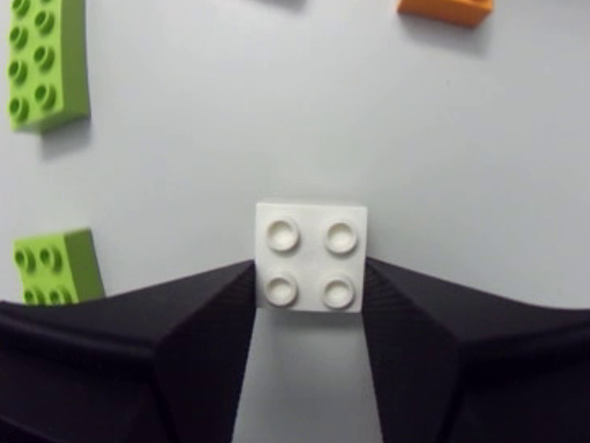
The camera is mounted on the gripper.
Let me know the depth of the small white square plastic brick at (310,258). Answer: 11.2 cm
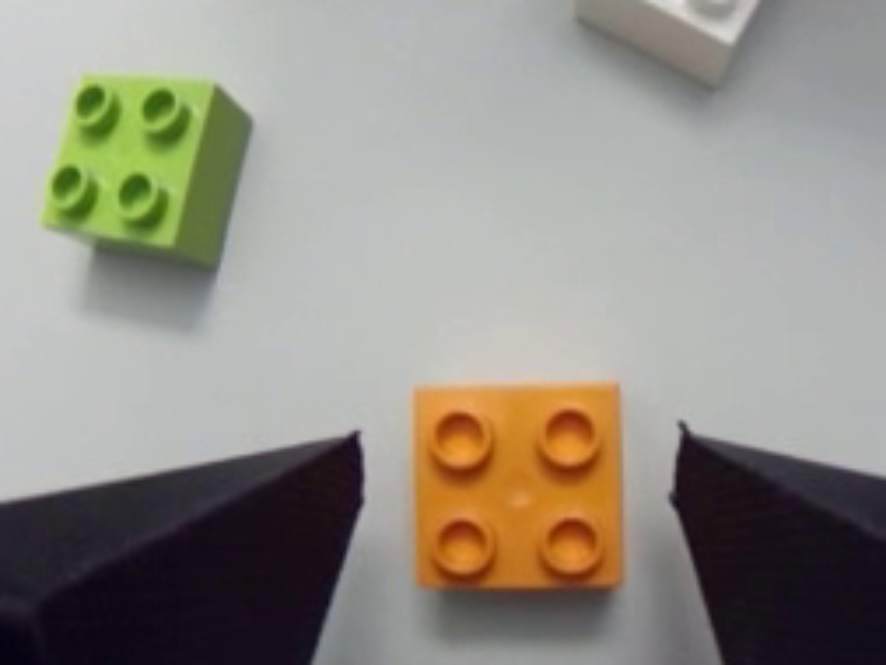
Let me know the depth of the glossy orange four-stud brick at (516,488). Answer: 11.4 cm
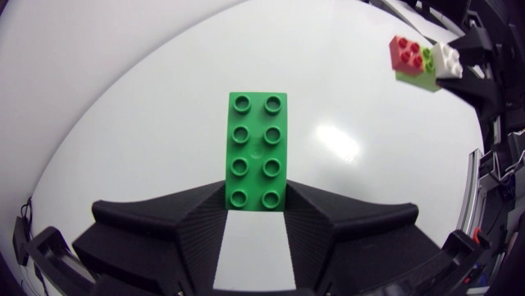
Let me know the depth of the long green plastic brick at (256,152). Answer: 9.4 cm
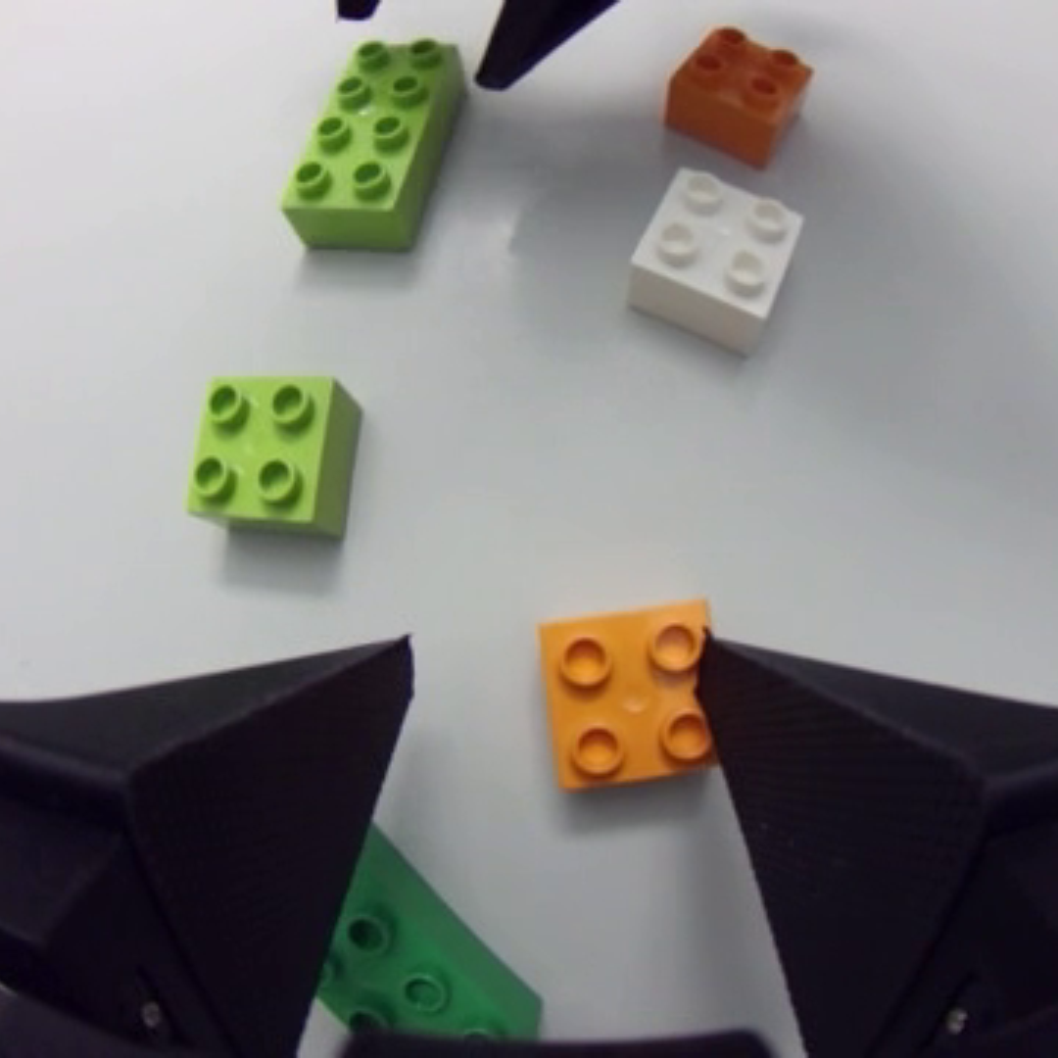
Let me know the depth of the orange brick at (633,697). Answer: 11.4 cm
